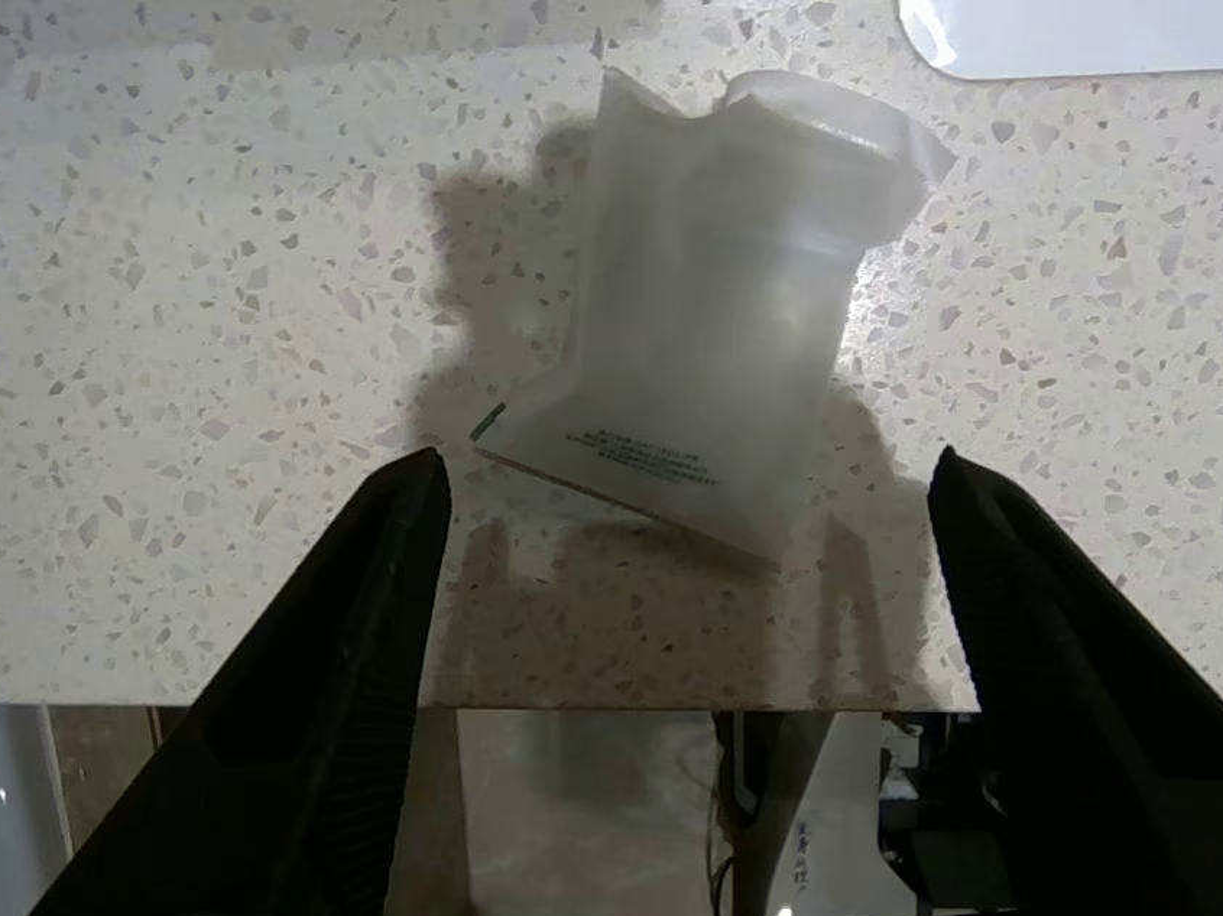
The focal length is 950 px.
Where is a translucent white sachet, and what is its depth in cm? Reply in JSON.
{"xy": [716, 320], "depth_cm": 16.8}
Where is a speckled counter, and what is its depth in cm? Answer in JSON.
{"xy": [51, 360], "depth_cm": 20.4}
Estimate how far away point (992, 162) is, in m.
0.18
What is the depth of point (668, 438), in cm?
17.3
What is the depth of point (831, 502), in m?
0.20
